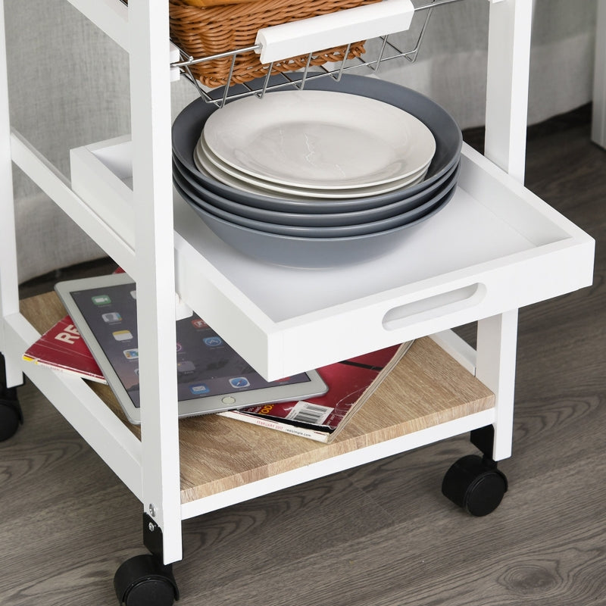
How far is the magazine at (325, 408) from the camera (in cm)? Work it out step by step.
Edge pixels: (239, 421), (412, 342)
Physical size ~ 15.4 cm
Apparent size = sqrt((412 - 239)**2 + (421 - 342)**2) = 190 px
Focal length ~ 2410 px
Distance = focal length * physical size / apparent size = 2410 * 15.4 / 190 = 195.3 cm
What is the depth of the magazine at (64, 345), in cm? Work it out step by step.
Edge pixels: (64, 317), (105, 384)
Physical size ~ 6.5 cm
Apparent size = sqrt((105 - 64)**2 + (384 - 317)**2) = 79 px
Distance = focal length * physical size / apparent size = 2410 * 6.5 / 79 = 198.3 cm
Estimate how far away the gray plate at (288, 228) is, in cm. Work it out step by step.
Edge pixels: (175, 187), (454, 191)
Physical size ~ 20.9 cm
Apparent size = sqrt((454 - 175)**2 + (191 - 187)**2) = 279 px
Distance = focal length * physical size / apparent size = 2410 * 20.9 / 279 = 180.5 cm
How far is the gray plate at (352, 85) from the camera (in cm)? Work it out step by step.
Edge pixels: (171, 143), (462, 143)
Physical size ~ 22.8 cm
Apparent size = 462 - 171 = 291 px
Distance = focal length * physical size / apparent size = 2410 * 22.8 / 291 = 188.8 cm
